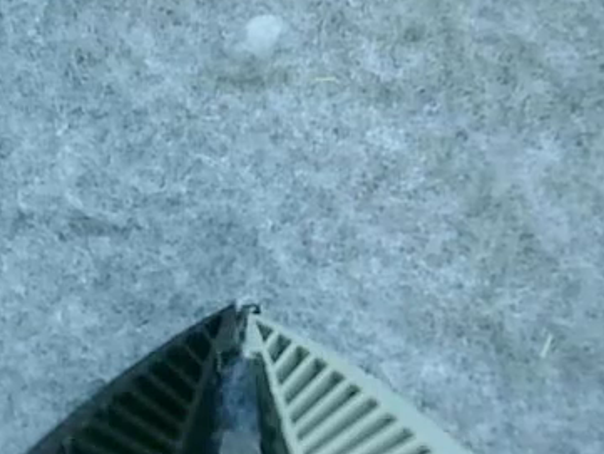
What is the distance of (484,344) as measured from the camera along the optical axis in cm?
13.0

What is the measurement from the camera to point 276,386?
10.7 cm

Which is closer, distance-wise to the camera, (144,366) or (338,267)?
(144,366)

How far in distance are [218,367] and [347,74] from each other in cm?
5.6

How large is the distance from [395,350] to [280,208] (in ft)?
0.10

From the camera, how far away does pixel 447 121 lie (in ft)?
0.43

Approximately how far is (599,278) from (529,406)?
24 mm

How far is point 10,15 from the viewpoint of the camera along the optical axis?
140mm

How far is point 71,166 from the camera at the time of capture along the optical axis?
0.14 meters

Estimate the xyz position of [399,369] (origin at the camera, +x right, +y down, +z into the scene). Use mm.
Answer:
(17, 25, 131)

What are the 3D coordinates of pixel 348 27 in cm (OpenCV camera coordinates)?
(0.8, -3.5, 13.4)

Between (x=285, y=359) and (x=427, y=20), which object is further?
(x=427, y=20)

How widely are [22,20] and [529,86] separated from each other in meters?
0.09

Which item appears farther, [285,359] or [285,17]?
[285,17]

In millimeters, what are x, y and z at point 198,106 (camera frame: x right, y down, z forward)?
(-19, -22, 136)

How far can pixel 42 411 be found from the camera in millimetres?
137

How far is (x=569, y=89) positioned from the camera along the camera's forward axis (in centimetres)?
13.0

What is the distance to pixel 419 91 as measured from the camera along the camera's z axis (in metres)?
0.13

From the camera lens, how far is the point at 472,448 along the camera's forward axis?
130mm

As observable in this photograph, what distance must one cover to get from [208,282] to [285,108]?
34mm
